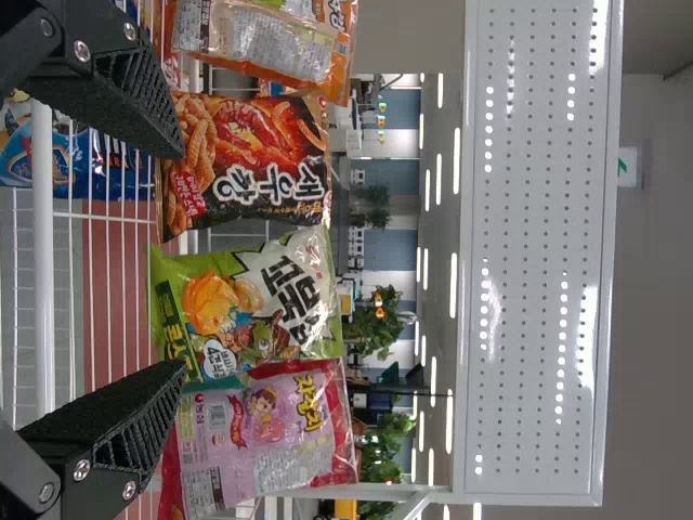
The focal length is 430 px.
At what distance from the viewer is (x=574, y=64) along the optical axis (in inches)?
20.12

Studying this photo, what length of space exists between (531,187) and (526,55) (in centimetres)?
16.1

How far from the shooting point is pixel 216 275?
48.0 centimetres

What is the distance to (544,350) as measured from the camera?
52.1 centimetres

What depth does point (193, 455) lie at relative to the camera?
1.509ft

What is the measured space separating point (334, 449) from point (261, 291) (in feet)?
0.704

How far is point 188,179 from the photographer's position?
1.457 feet

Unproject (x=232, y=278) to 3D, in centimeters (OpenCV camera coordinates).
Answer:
(-13.6, 2.5, 48.9)

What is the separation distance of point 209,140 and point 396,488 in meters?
0.491

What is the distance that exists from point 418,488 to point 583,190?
1.419 feet

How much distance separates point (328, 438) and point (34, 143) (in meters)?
0.421

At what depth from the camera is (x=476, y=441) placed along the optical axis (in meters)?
0.539

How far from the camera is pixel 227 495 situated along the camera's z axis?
463 millimetres

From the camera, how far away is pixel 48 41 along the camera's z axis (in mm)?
93

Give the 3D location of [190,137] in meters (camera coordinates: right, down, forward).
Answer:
(-0.168, -0.126, 0.443)

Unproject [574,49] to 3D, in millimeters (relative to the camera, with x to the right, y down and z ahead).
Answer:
(270, -253, 511)

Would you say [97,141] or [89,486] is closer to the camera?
[89,486]

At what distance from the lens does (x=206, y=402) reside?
0.477 meters

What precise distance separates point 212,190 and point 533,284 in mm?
388

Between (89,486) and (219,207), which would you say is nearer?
(89,486)

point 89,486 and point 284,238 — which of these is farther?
point 284,238
